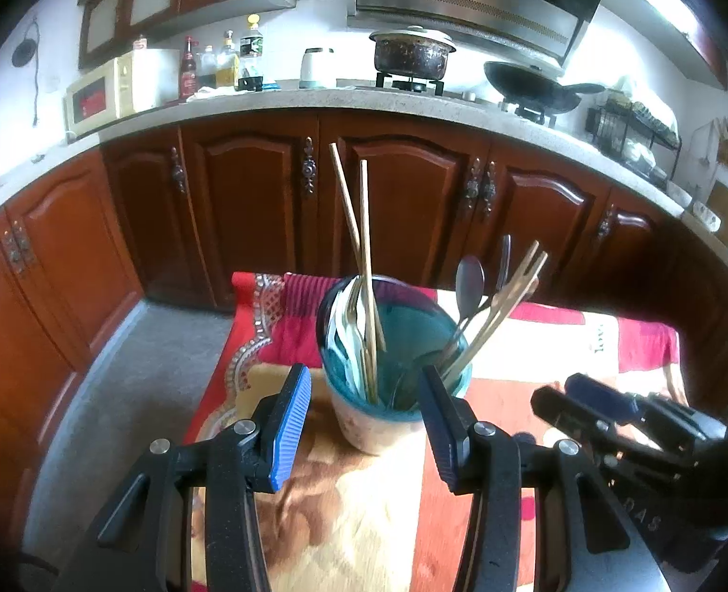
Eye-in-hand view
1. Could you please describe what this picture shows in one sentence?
A robot gripper faces a container of chopsticks and spoons on a colourful patterned cloth, in a kitchen with dark reddish-brown wooden cabinets and cookware on the counter.
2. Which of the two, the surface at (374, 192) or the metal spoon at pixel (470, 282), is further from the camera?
the surface at (374, 192)
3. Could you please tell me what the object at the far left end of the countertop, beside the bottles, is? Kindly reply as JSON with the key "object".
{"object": "microwave oven"}
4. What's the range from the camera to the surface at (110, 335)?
83.1 centimeters
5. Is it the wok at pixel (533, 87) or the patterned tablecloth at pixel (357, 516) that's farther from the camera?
the wok
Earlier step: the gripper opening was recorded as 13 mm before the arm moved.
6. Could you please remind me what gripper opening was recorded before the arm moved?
13 mm
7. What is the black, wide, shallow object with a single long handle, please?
A wok
